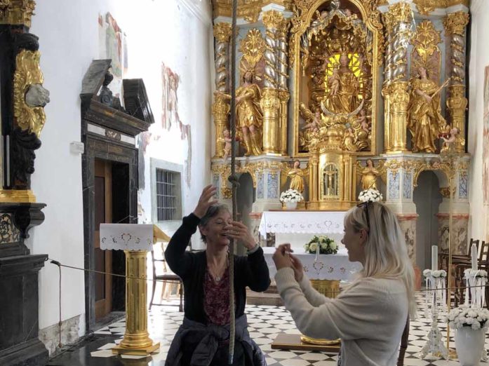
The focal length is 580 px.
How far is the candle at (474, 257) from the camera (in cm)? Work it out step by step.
Opposite edges: (474, 242), (474, 270)
Actual size ≈ 33.6 cm
Size in pixels = 270 − 242 = 28 px
Depth = focal length × actual size ÷ size in pixels = 580 × 33.6 ÷ 28 = 696.0 cm
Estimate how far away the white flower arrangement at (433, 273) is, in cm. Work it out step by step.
Opposite edges: (422, 273), (446, 273)
Actual size ≈ 27.8 cm
Size in pixels = 446 − 422 = 24 px
Depth = focal length × actual size ÷ size in pixels = 580 × 27.8 ÷ 24 = 671.8 cm
